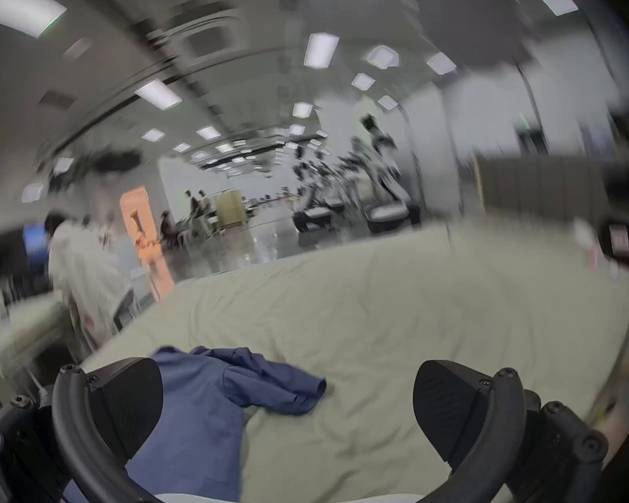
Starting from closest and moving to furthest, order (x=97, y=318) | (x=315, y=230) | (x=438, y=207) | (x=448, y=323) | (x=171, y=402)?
(x=171, y=402) < (x=448, y=323) < (x=97, y=318) < (x=438, y=207) < (x=315, y=230)

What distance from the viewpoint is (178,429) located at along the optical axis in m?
0.243

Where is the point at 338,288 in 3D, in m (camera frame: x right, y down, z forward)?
(0.079, 0.121, 0.737)

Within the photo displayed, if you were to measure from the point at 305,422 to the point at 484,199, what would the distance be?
5.127 ft

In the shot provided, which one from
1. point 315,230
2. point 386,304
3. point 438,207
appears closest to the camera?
point 386,304

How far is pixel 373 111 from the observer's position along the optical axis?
3.465 meters

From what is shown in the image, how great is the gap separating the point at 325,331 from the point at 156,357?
40.4 cm

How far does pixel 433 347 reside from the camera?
398mm

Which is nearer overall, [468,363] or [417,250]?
[468,363]

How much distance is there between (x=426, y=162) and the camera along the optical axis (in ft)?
10.035

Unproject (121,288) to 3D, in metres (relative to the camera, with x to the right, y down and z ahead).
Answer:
(-0.991, 0.196, 0.870)

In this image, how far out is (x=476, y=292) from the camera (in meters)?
0.554

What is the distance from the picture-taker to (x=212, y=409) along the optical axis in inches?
11.07

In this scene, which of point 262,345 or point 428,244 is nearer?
point 262,345

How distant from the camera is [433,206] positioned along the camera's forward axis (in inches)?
126.36

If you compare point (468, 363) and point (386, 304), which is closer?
point (468, 363)

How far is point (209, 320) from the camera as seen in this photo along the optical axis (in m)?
0.604

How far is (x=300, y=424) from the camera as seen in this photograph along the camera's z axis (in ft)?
0.904

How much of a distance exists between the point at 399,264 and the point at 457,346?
508 mm

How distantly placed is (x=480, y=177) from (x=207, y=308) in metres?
1.666

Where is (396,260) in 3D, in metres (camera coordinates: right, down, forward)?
(0.342, 0.038, 0.910)

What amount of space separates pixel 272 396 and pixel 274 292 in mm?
471

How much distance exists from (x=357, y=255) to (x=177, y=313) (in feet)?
2.618
